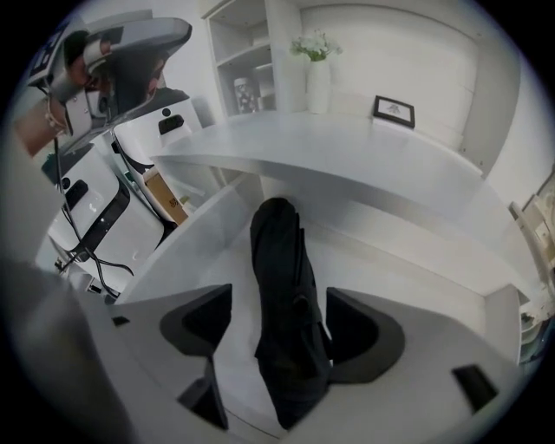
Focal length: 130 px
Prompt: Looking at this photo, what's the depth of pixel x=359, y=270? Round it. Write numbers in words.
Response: Sixteen centimetres

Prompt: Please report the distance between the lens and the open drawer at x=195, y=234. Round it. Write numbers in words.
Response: Fourteen centimetres

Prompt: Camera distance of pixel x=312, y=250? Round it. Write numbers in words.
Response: Nineteen centimetres

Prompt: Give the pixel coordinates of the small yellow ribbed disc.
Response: No small yellow ribbed disc in this image

